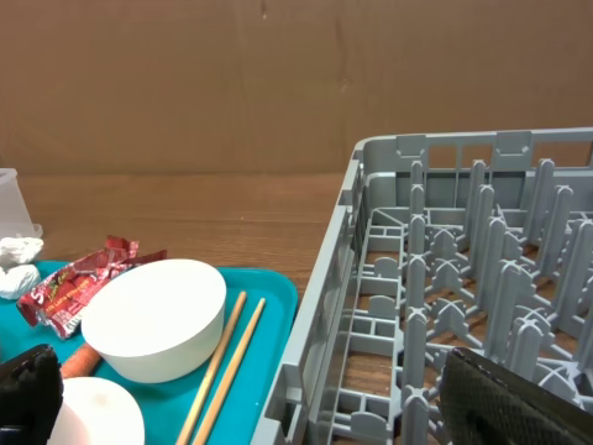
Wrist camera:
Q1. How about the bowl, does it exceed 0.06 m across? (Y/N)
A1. Y

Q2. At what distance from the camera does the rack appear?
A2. 0.346 m or so.

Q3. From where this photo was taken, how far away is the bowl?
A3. It's 0.328 m away.

